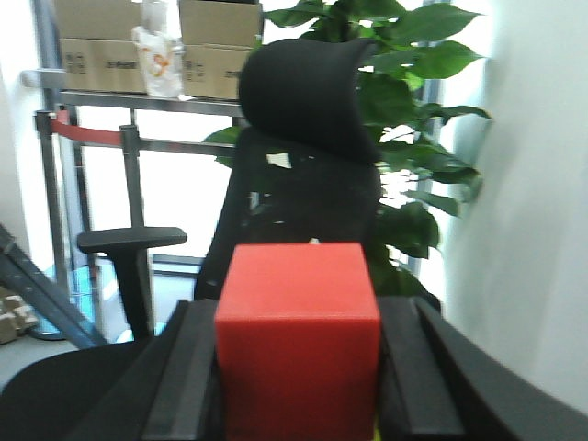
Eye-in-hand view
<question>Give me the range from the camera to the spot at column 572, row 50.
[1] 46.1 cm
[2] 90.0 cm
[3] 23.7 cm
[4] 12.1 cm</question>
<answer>2</answer>
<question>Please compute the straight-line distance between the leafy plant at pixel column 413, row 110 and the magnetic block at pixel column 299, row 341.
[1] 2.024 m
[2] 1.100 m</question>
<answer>2</answer>
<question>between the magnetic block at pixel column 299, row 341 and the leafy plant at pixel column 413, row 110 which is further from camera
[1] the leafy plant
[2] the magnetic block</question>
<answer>1</answer>
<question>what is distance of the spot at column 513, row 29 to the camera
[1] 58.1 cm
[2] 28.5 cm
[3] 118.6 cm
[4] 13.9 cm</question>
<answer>3</answer>
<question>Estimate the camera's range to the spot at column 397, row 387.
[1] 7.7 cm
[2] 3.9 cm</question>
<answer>1</answer>
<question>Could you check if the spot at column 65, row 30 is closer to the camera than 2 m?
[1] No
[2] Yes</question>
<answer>2</answer>
